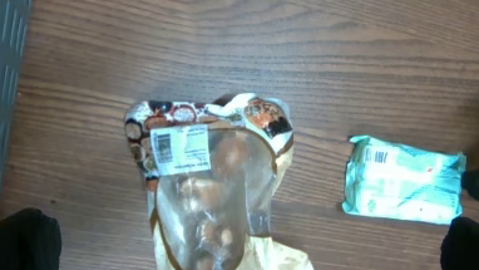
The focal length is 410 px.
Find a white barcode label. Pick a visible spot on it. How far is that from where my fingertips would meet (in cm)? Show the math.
Where the fingertips would meet: at (244, 234), depth ≈ 9.5 cm
White barcode label: at (179, 143), depth ≈ 34.0 cm
Ahead = object depth - fingertip depth = 34.0 - 9.5 = 24.5 cm
Right of the fingertips ≈ -5.6 cm
Down from the fingertips ≈ 1.1 cm
Distance = √(ahead² + right² + down²) = √(24.5² + (-5.6)² + 1.1²) = 25.2 cm
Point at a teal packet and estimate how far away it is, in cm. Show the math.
Pixel: (403, 178)
Edge pixels: (400, 219), (408, 146)
Size in pixels = √((408 - 400)² + (219 - 146)²) = 73 px
Actual size ≈ 7.2 cm
Distance from the camera = focal length × actual size / size in pixels = 410 × 7.2 / 73 = 40.4 cm
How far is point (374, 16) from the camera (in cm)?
43.1
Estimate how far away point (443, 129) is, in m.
0.44
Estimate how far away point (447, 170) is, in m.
0.41
